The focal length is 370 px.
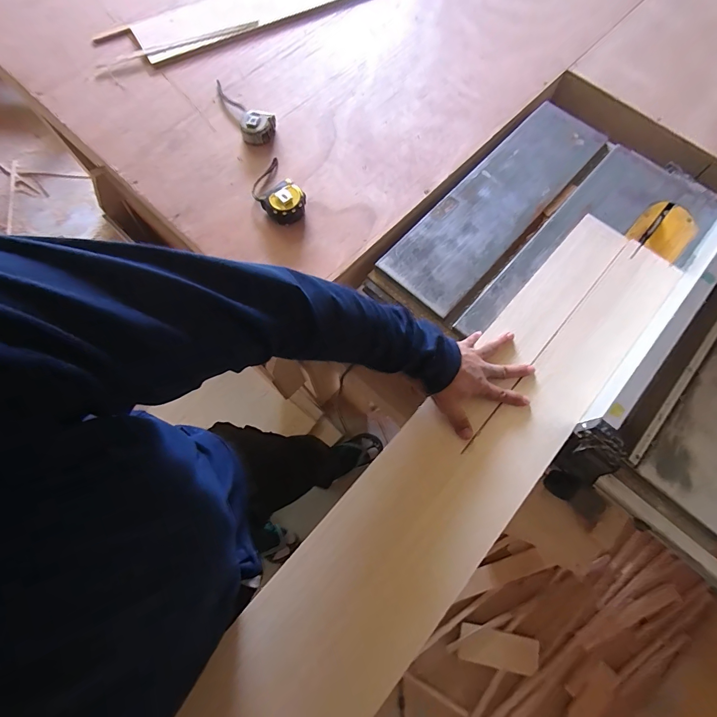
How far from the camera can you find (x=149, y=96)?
2.428 feet

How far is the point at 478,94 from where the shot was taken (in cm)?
76.6

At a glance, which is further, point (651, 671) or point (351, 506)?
point (651, 671)

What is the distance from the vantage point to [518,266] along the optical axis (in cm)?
65.6

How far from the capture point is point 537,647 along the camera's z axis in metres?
1.120

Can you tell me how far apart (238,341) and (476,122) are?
71.8 centimetres

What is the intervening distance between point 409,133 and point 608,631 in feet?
4.968

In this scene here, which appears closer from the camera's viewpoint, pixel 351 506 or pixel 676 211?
pixel 351 506

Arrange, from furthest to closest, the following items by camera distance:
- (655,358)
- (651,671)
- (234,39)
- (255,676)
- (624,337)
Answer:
(651,671)
(234,39)
(624,337)
(655,358)
(255,676)

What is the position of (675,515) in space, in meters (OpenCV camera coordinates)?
(0.456, 0.225, 0.532)

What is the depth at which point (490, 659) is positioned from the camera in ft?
3.658

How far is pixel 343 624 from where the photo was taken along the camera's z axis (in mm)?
450

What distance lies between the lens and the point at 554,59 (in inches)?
31.27

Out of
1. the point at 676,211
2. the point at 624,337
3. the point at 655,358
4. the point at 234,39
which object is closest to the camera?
the point at 655,358

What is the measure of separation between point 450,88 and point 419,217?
329 mm

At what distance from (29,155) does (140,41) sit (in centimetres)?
128.3

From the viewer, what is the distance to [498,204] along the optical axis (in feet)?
2.252

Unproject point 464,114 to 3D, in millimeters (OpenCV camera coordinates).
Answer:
(216, -495, 751)

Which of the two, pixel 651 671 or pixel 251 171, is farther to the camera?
pixel 651 671

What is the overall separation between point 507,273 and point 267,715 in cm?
70.3

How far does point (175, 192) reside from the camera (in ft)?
2.199

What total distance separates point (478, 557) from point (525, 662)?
0.978m

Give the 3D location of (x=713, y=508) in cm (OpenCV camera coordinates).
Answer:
(50.1, 21.1, 52.2)
